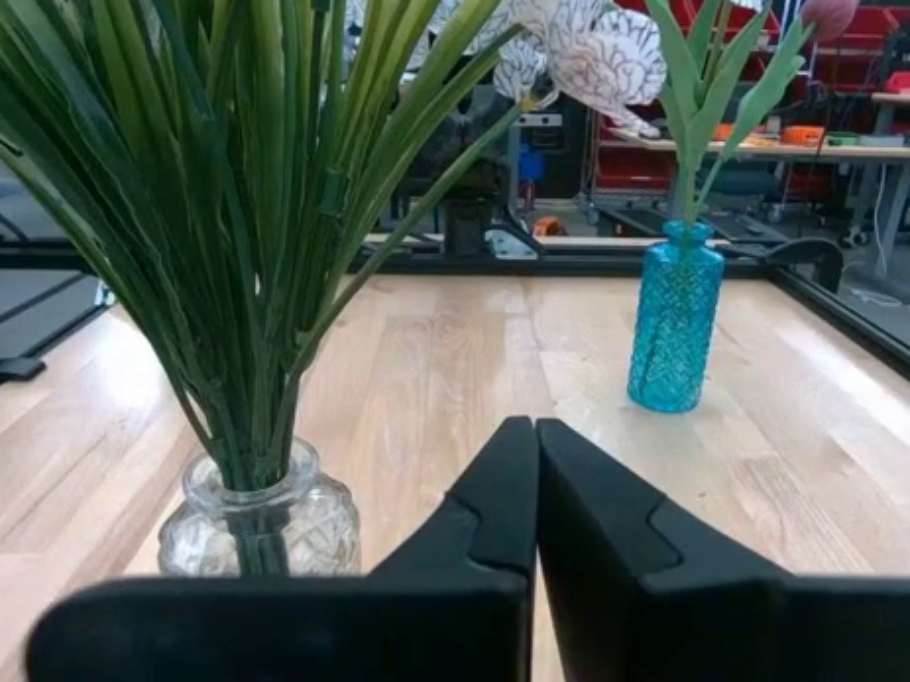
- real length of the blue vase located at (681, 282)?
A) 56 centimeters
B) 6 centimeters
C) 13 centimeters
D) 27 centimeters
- C
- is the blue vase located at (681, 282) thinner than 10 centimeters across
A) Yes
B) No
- A
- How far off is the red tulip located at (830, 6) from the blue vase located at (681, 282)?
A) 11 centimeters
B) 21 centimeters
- B
